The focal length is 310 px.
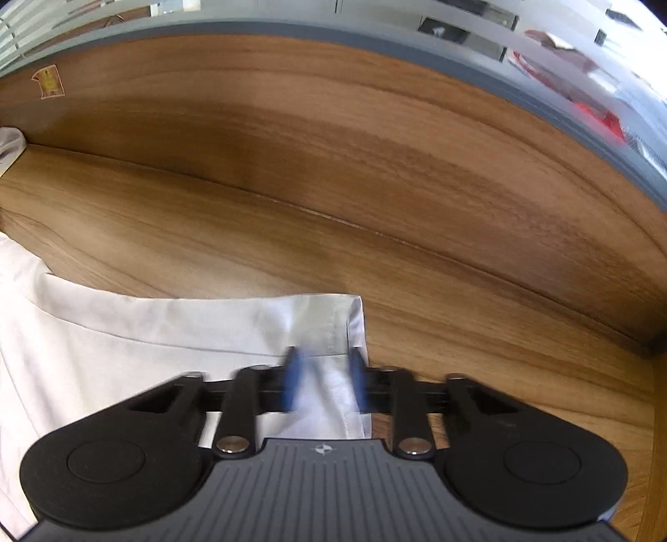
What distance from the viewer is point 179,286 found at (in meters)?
0.184

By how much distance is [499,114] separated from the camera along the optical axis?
0.120 meters

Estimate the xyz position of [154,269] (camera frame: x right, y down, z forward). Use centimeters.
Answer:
(-11.5, -0.9, 18.8)

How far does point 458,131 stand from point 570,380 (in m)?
0.196

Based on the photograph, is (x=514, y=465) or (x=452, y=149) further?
(x=452, y=149)

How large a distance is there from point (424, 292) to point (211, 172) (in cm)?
18.3

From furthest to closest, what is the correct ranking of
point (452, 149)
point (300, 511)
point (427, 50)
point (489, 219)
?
point (489, 219)
point (452, 149)
point (427, 50)
point (300, 511)

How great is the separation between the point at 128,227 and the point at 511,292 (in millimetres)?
297

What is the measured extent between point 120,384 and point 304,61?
204mm

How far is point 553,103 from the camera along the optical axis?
0.104 m

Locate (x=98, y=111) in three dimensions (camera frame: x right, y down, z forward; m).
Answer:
(-0.208, -0.158, 0.195)

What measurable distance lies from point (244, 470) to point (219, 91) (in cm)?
19.7

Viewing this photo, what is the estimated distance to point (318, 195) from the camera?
208mm

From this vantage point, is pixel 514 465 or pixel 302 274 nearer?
pixel 514 465

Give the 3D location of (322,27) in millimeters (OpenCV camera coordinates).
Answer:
(-1, -126, 115)

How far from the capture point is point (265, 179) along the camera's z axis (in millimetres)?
212

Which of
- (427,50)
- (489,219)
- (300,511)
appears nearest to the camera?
(300,511)

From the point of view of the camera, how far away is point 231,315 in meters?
0.174

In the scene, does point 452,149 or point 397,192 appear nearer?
point 452,149

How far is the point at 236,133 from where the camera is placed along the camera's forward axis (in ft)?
0.608

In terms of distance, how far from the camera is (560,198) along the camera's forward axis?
5.45 inches

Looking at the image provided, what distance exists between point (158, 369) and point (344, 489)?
0.144 metres

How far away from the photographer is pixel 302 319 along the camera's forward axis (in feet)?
0.577
